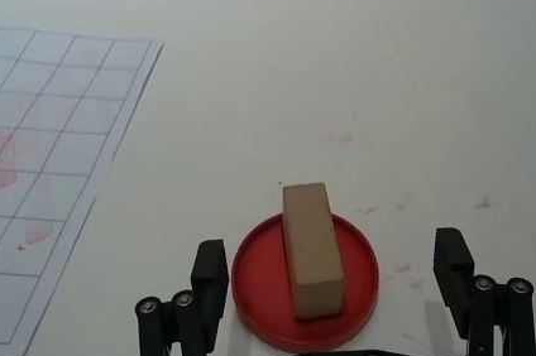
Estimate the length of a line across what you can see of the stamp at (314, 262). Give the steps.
Physical size ≈ 6.2 cm
Edge pixels: (304, 184), (321, 317)
Size in the image = sqrt((321 - 304)^2 + (317 - 184)^2) = 134 px
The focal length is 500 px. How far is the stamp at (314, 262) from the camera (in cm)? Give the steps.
Depth = focal length * physical size / size in the image = 500 * 6.2 / 134 = 23.1 cm
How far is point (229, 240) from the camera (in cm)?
26.5
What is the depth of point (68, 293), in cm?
24.5
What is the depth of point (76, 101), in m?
0.31
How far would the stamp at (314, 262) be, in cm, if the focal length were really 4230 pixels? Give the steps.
Depth = focal length * physical size / size in the image = 4230 * 6.2 / 134 = 195.7 cm
